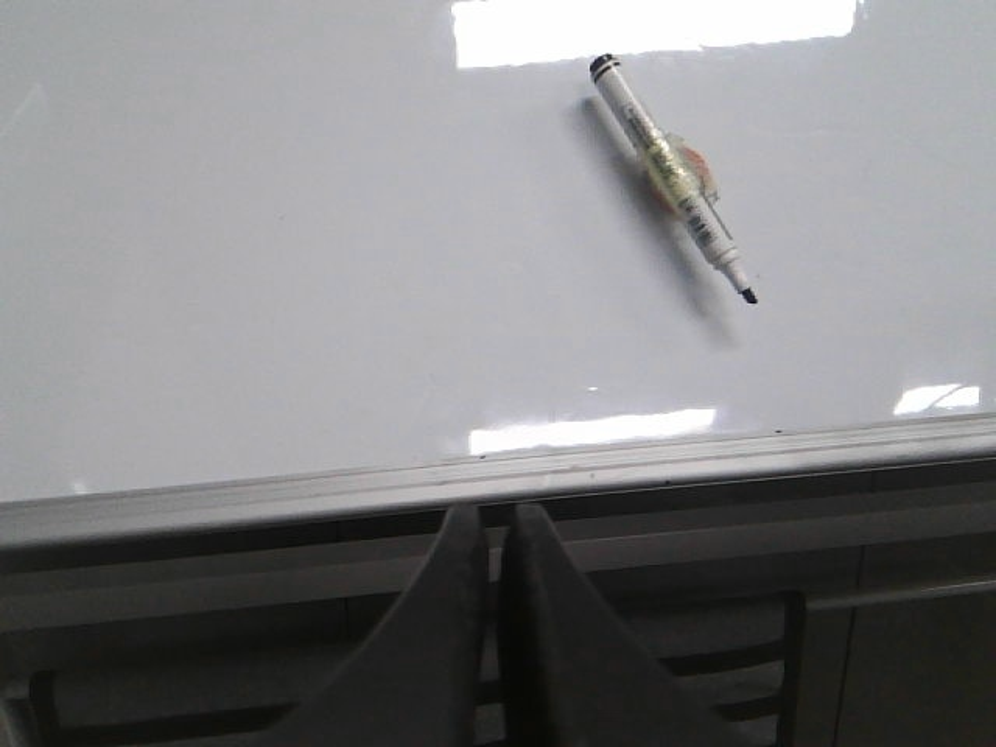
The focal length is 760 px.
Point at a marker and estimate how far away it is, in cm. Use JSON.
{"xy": [679, 182], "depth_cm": 35.2}
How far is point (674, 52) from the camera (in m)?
0.390
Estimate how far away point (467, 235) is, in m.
0.361
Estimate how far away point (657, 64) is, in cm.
38.7
